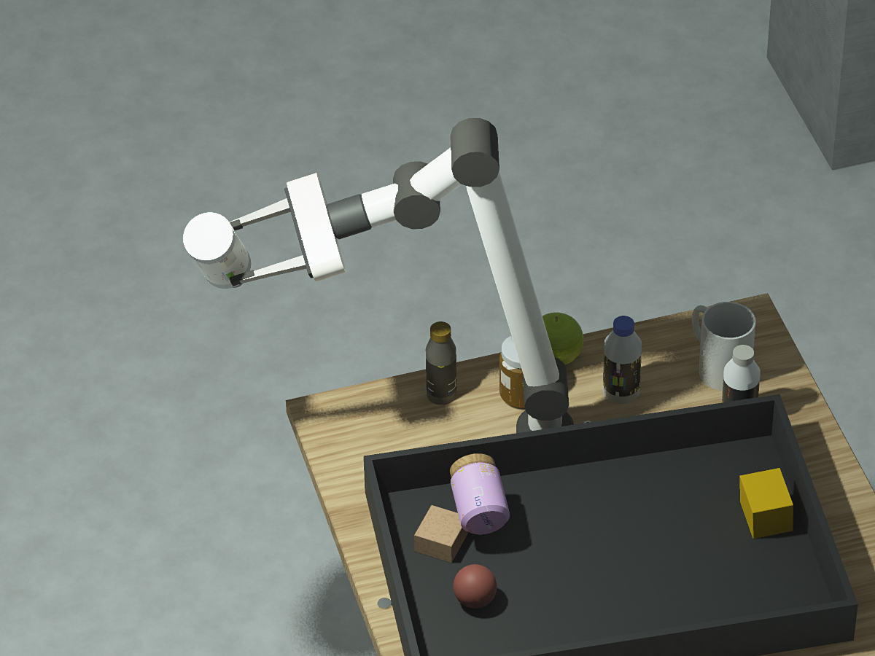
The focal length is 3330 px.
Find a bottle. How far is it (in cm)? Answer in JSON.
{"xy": [622, 362], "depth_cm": 475.6}
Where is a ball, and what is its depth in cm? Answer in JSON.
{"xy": [475, 586], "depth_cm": 449.7}
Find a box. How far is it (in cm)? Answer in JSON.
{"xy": [440, 534], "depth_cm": 458.8}
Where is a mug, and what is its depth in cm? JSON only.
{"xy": [721, 337], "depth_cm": 475.9}
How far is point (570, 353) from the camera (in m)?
4.831
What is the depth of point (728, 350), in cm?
477.3
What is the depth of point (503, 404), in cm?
481.8
